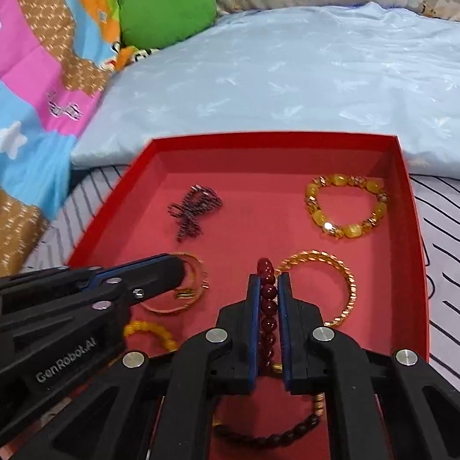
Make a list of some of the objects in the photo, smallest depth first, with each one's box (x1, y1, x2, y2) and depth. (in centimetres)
- gold bangle: [276, 250, 356, 328]; 19.0 cm
- dark bead bundle: [168, 185, 223, 242]; 24.1 cm

